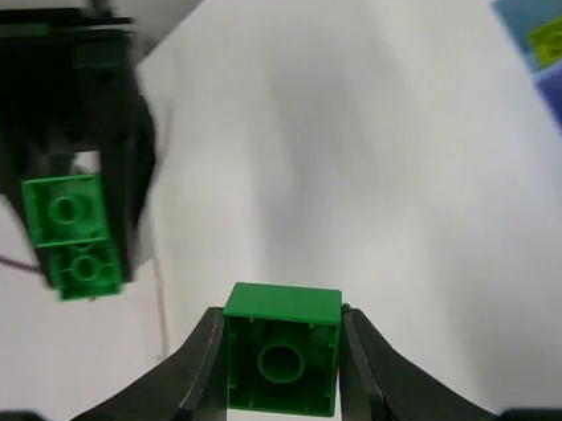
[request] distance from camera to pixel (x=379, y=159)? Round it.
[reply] 18 in
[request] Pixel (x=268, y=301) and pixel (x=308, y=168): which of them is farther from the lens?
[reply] pixel (x=308, y=168)
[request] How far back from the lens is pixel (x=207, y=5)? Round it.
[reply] 29 in
